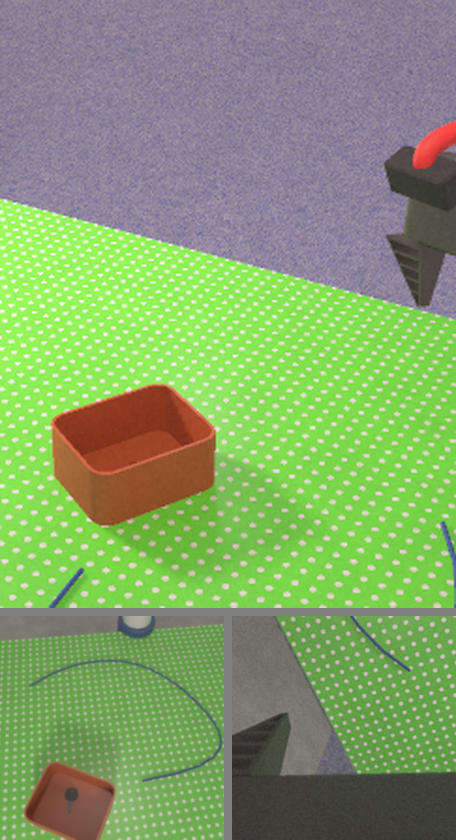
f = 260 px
Q1. From the camera's point of view, is the point at (234,782) or the point at (360,617) farther away?
A1. the point at (360,617)

Q2. The point at (413,661) is how far from the point at (378,697), in centimetres?
A2. 7.2 centimetres

Q3. For this image, determine the depth of the point at (378,697). (Unit: centimetres)
A3. 36.3 centimetres

